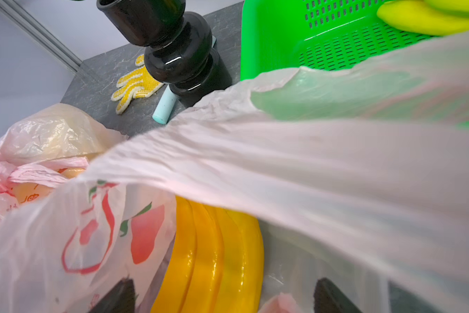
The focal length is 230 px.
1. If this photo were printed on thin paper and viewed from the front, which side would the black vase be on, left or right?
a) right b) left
b) left
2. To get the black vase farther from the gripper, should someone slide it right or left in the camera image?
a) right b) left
b) left
